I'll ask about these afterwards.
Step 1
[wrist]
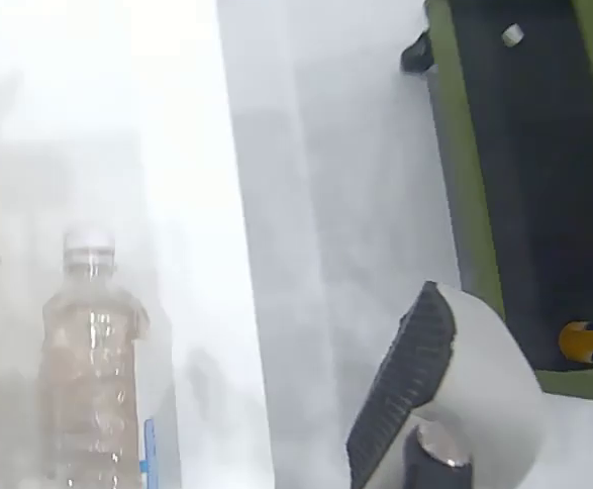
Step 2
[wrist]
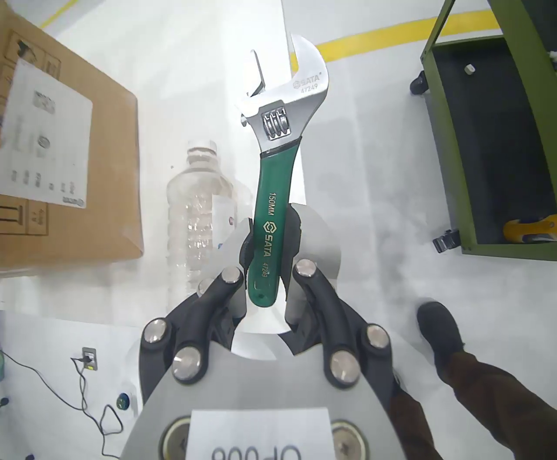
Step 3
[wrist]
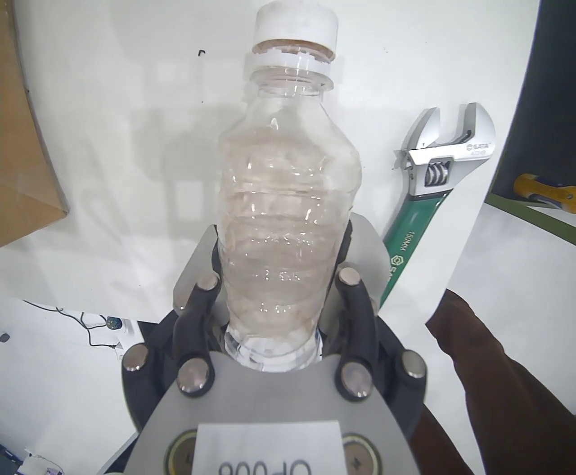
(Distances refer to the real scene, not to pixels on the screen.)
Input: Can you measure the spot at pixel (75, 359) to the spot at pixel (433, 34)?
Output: Roughly 209.3 cm.
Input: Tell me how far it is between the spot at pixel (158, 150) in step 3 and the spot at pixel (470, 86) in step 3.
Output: Roughly 18.0 cm.
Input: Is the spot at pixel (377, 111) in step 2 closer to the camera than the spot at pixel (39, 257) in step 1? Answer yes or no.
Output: No.
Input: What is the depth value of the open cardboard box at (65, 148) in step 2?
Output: Roughly 20.1 cm.
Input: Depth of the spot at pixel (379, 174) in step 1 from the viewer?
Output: Roughly 98.9 cm.
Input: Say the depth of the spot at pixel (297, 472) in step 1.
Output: Roughly 87.3 cm.
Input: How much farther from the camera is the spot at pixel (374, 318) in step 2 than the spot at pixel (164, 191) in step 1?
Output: 42.4 cm.
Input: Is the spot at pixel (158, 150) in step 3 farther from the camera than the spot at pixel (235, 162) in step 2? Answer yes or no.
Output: No.
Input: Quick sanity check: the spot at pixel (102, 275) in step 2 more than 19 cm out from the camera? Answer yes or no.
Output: Yes.
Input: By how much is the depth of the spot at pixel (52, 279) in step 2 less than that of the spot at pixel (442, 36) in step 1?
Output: 58.3 cm.
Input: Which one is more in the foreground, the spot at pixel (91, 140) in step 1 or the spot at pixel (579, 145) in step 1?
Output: The spot at pixel (91, 140) in step 1.
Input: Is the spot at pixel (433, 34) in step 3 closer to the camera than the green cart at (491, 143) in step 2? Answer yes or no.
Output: Yes.
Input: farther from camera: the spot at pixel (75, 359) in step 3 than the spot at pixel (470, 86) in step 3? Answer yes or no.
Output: Yes.
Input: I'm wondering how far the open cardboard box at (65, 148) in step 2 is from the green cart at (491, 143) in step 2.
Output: Roughly 97.3 cm.
